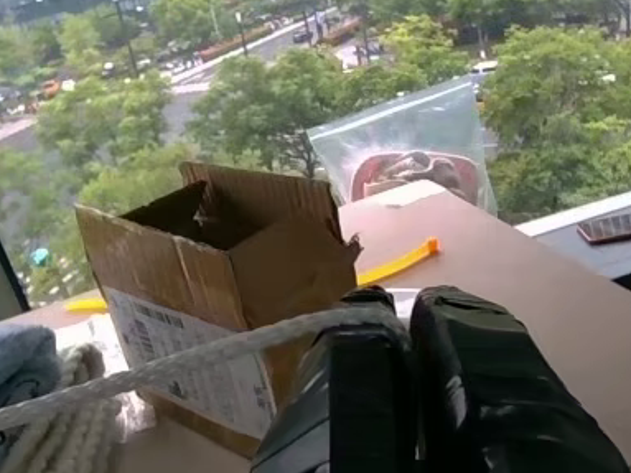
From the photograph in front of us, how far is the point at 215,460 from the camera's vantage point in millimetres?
361

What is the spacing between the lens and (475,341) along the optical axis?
0.073 metres

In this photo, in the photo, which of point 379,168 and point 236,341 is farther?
point 379,168

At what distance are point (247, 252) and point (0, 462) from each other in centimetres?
16.2

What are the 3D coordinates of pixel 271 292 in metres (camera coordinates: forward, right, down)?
(0.317, -0.021, 0.027)

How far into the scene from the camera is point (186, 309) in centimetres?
34.0

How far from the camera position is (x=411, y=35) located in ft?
3.103

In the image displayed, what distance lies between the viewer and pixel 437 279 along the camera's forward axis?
0.501 metres

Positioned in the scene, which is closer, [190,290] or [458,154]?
[190,290]

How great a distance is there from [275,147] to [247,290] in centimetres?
65.8

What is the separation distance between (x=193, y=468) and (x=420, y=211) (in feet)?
1.181

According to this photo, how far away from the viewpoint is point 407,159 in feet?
2.973

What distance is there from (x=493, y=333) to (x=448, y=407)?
0.045 feet

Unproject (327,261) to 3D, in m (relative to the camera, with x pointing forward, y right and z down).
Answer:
(0.341, 0.006, 0.013)

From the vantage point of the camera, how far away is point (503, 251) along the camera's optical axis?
1.731 feet

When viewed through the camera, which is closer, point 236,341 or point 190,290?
point 236,341

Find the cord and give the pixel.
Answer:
[58,406]

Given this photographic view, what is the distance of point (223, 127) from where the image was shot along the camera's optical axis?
3.028 ft
